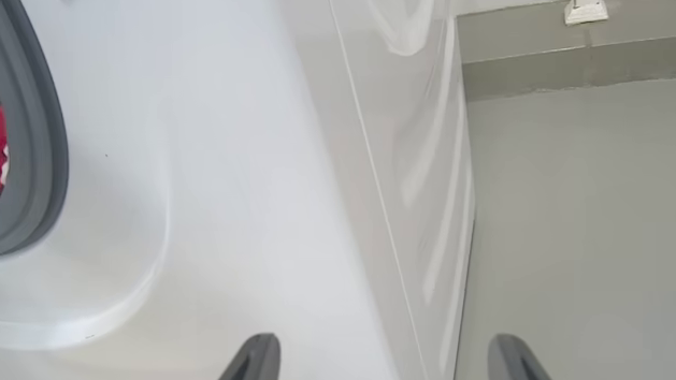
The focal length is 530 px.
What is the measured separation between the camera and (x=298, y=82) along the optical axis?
0.21 m

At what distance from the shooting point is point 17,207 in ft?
1.04

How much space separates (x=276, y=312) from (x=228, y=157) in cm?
10.3

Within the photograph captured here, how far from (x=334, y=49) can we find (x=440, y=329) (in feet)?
0.90

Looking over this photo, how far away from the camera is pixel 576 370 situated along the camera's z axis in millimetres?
468

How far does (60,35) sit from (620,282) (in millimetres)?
538

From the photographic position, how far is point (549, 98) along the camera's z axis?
0.88 meters

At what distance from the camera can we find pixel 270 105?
0.21 metres

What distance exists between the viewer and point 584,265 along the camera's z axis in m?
0.57

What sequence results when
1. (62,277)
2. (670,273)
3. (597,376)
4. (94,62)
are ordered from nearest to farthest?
1. (94,62)
2. (62,277)
3. (597,376)
4. (670,273)

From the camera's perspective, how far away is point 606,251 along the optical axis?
0.58m

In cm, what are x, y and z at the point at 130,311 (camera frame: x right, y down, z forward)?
(-13.2, 7.8, 33.4)

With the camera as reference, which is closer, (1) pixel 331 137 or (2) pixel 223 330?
(1) pixel 331 137

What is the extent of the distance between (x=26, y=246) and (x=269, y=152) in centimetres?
21.7

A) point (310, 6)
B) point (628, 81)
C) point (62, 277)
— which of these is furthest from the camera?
point (628, 81)

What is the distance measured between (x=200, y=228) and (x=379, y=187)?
95 mm

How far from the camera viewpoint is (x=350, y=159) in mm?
246

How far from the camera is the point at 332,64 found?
9.11 inches

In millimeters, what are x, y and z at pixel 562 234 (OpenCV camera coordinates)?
(269, 53, 618)

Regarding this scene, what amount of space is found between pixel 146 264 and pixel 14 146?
0.09 meters

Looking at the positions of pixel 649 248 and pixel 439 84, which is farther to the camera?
pixel 649 248

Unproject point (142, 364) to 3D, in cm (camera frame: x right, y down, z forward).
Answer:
(-14.0, 12.5, 37.0)
